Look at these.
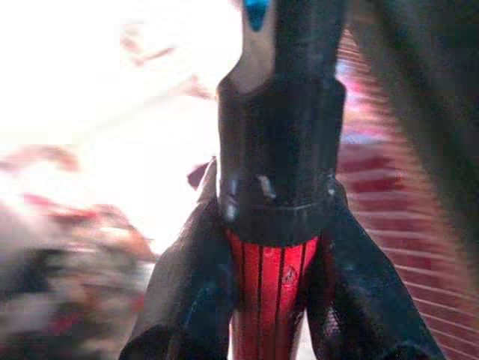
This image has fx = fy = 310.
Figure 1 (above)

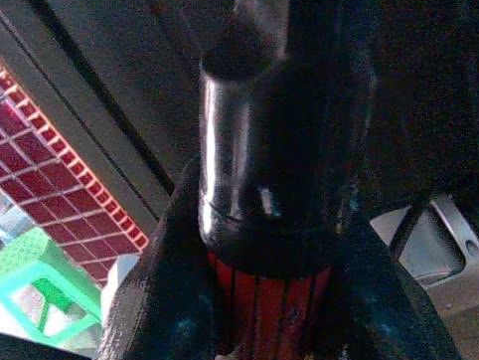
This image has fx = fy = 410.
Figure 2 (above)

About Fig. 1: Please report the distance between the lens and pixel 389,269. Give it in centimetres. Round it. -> Approximately 6 cm.
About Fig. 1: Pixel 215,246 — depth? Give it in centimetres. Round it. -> Somewhere near 6 cm.
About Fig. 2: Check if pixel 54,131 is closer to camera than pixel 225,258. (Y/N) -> N
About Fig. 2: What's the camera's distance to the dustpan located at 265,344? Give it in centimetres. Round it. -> Somewhere near 7 cm.
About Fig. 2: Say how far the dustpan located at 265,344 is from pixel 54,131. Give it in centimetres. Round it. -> Approximately 60 cm.
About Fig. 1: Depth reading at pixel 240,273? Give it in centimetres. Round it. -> The depth is 7 cm.
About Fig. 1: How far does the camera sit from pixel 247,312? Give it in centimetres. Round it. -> Pixel 247,312 sits about 7 cm away.
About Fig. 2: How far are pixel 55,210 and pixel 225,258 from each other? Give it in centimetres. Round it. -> About 70 cm apart.
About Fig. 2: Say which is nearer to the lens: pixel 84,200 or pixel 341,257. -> Pixel 341,257 is nearer.
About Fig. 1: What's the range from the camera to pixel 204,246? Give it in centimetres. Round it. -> About 6 cm.
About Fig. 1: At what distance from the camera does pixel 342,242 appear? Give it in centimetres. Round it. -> That's 6 cm.
